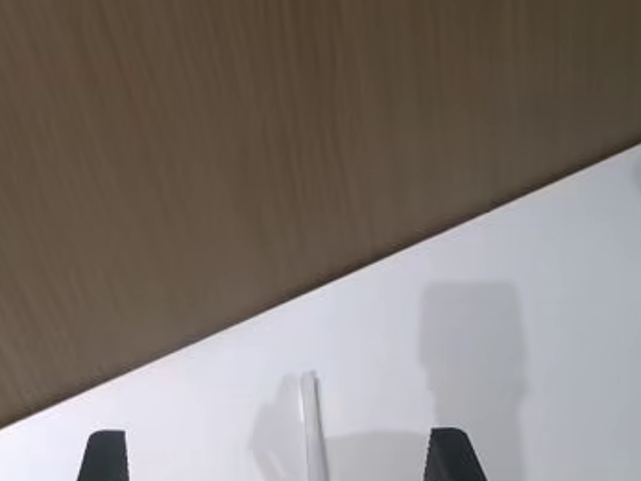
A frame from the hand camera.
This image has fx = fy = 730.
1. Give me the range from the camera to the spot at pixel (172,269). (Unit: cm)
Approx. 40.4 centimetres
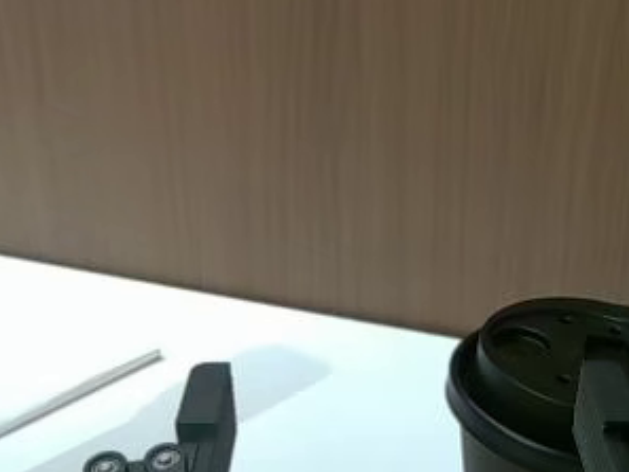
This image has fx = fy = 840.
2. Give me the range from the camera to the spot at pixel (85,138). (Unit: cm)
Approx. 52.9 centimetres
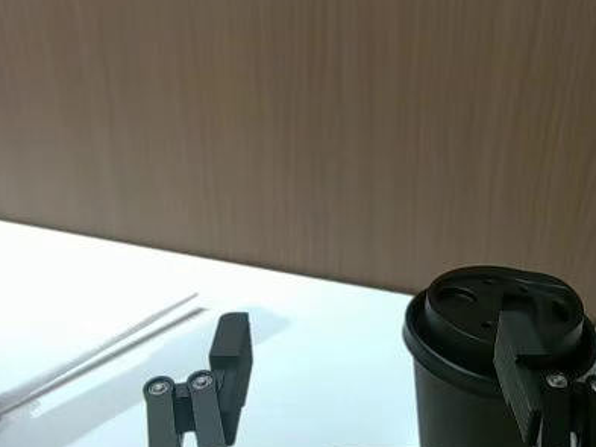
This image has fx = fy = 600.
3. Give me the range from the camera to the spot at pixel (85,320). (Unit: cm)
Approx. 46.8 centimetres
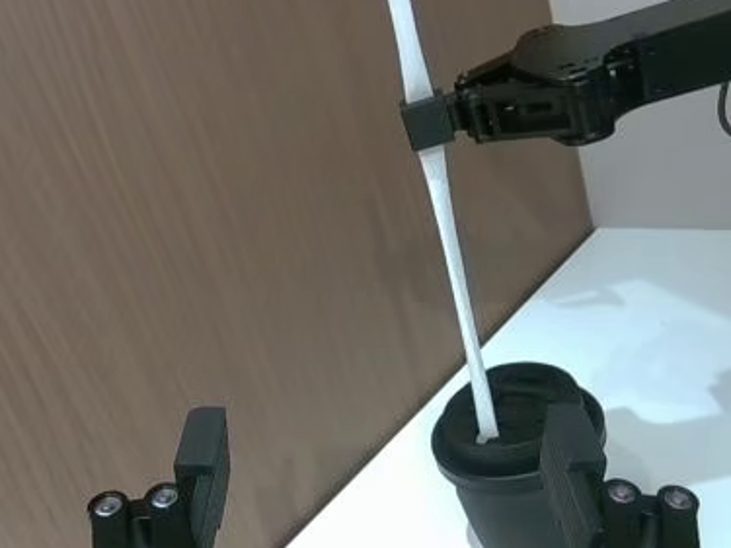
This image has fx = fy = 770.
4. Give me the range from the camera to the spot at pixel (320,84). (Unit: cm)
Approx. 51.5 centimetres
